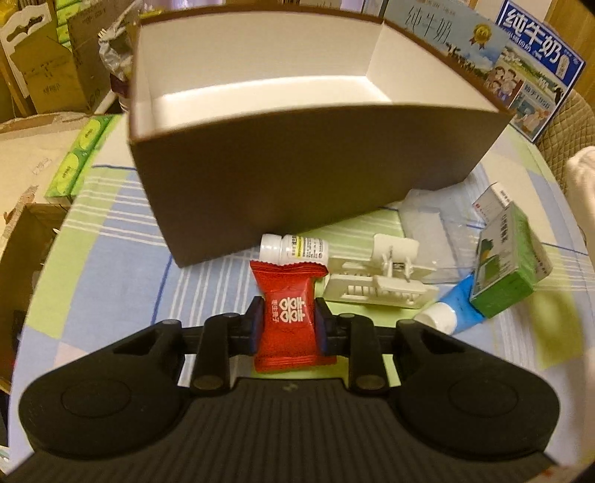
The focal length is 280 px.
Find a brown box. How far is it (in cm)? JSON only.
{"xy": [311, 118], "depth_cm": 12.4}
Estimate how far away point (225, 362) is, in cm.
7.0
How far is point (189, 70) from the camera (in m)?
0.284
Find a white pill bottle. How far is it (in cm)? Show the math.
Location: (290, 249)
Edge pixels: (260, 248), (328, 251)
Apparent span = √((328 - 260)² + (251 - 248)²) = 68 px
True span ≈ 4.7 cm
Distance = focal length · true span / apparent span = 280 · 4.7 / 68 = 19.4 cm
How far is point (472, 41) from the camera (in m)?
0.335
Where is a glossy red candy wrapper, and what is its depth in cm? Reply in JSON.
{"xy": [288, 341], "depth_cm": 13.6}
